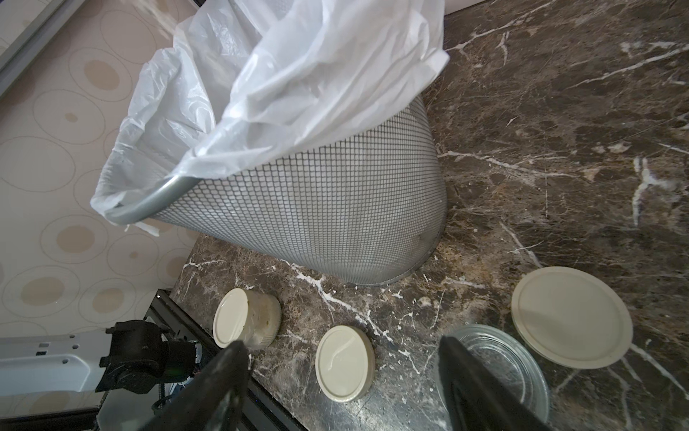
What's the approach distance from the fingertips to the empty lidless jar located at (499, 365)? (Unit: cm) 8.7 cm forward.
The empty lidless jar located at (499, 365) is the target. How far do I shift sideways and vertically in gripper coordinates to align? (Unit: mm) It's 151 mm to the right and 140 mm down.
